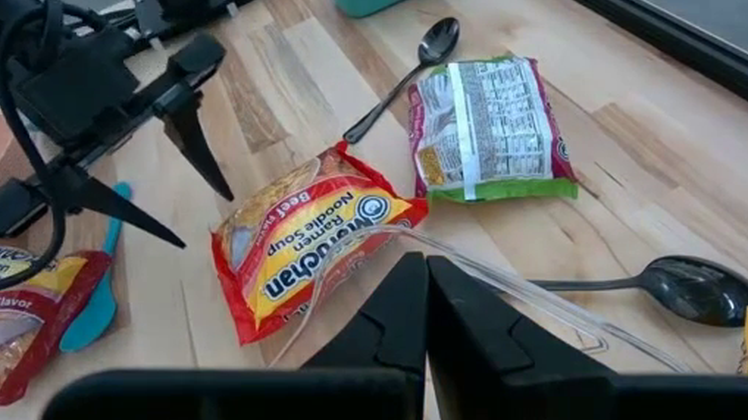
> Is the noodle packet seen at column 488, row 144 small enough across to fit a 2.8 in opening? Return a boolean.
false
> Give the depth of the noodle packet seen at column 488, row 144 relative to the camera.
Approximately 33.1 cm.
